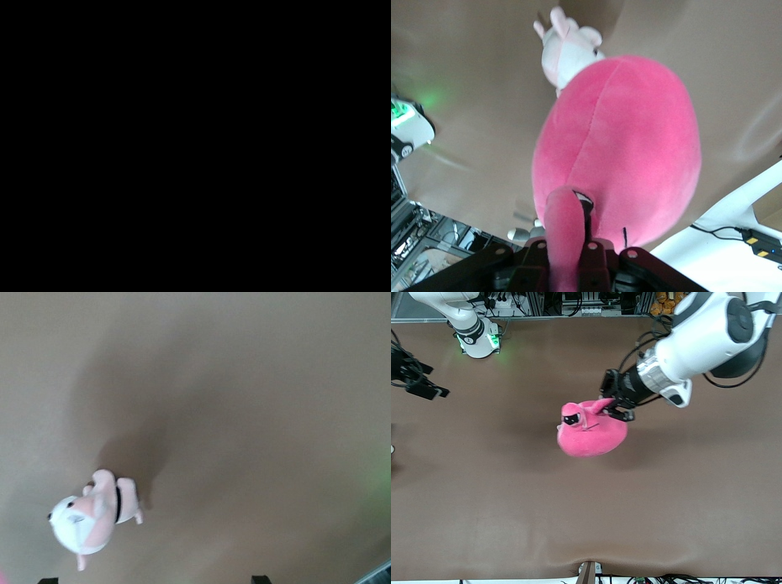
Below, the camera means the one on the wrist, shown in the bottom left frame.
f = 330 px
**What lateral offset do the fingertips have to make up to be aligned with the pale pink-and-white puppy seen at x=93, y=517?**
left 129 mm

